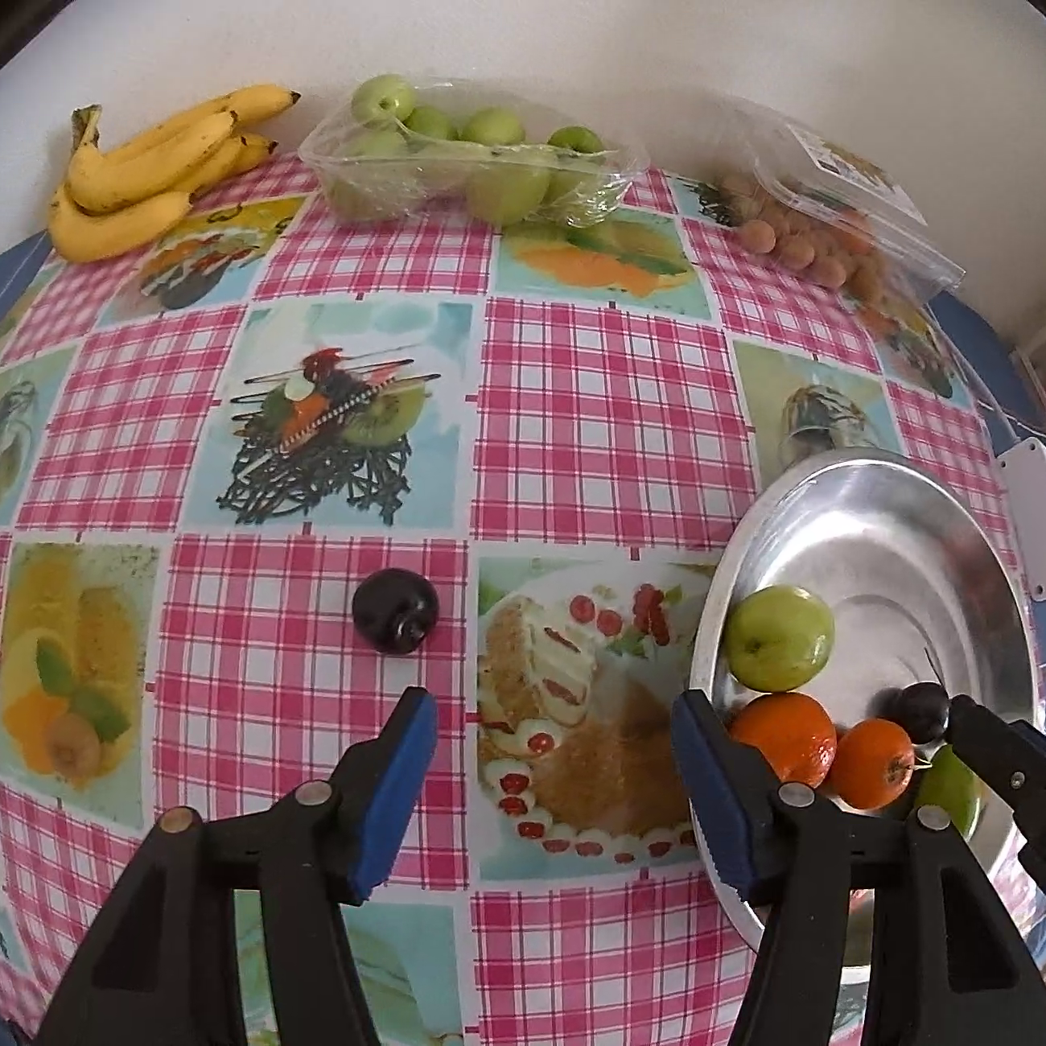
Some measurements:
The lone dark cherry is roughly 0.027 meters across.
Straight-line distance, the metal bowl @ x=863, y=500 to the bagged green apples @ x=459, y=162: 0.248 meters.
